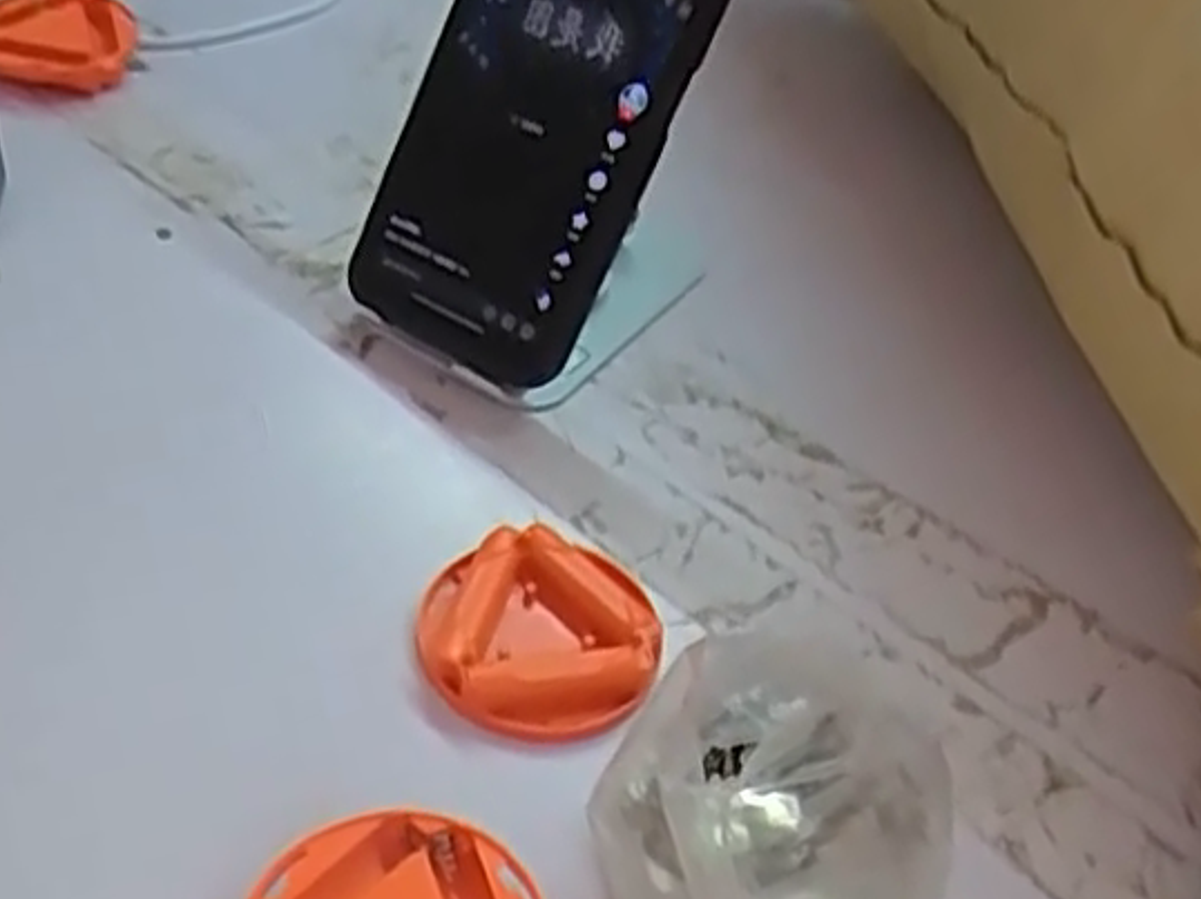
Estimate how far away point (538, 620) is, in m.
0.345
